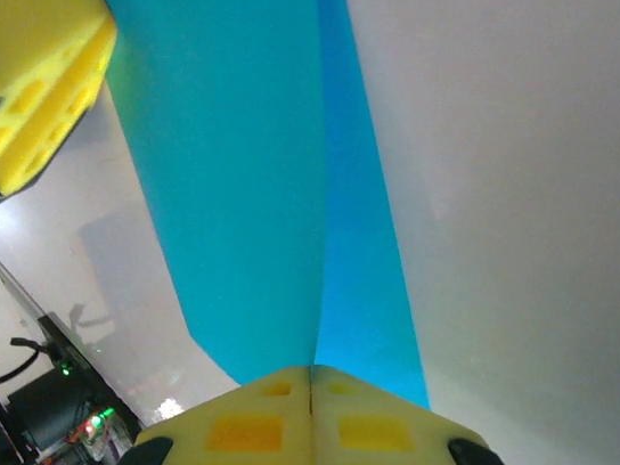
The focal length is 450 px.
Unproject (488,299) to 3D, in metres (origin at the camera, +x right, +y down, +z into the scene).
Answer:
(0.031, 0.011, 0.077)

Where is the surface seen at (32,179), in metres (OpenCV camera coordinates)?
(-0.091, -0.017, 0.145)

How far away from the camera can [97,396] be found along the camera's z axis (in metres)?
0.411

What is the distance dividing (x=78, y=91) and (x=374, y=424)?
0.375ft

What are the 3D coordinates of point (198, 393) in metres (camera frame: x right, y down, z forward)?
(-0.055, 0.080, 0.221)

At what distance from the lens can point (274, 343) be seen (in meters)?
0.130

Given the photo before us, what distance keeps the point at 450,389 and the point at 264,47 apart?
0.254 ft

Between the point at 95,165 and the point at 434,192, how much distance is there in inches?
6.00

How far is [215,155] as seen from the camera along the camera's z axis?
109 millimetres

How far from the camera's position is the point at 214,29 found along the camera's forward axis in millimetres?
89

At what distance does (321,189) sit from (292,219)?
0.014 meters

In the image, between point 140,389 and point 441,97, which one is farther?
point 140,389

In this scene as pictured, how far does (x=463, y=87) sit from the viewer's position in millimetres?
64

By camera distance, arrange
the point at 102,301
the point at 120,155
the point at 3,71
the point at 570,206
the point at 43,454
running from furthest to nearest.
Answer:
the point at 43,454, the point at 102,301, the point at 120,155, the point at 3,71, the point at 570,206

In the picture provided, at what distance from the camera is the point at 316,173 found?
0.290 feet

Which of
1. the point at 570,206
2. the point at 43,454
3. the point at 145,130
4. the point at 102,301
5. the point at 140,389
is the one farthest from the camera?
the point at 43,454

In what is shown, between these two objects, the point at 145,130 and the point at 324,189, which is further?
the point at 145,130

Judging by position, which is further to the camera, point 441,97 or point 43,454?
point 43,454

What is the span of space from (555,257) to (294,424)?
0.151ft

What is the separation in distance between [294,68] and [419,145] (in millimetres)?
27

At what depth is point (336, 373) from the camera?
0.283 ft

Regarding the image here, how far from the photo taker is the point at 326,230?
0.094 meters

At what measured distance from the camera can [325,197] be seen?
3.53 inches
